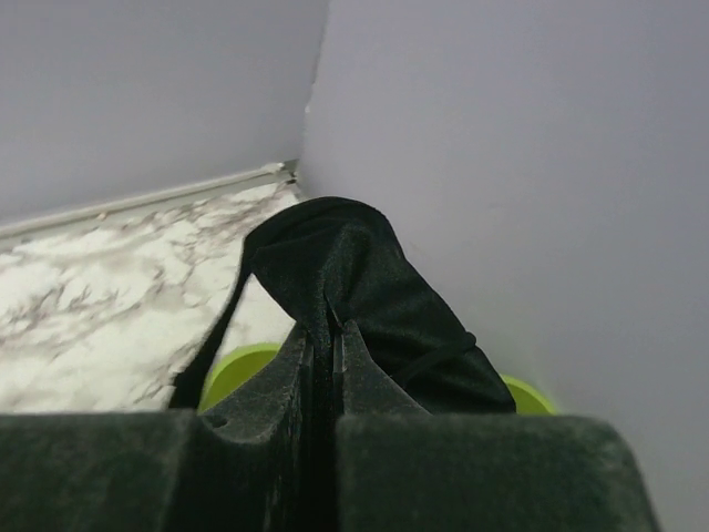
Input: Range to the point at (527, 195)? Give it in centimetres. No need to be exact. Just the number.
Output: 43
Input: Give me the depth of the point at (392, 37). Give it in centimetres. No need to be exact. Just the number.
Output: 50
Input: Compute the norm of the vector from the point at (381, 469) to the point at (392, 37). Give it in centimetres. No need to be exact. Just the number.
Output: 54
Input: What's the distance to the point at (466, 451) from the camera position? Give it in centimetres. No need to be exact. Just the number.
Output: 3
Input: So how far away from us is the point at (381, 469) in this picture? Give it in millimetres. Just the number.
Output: 32
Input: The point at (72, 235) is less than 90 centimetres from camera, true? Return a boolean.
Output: True
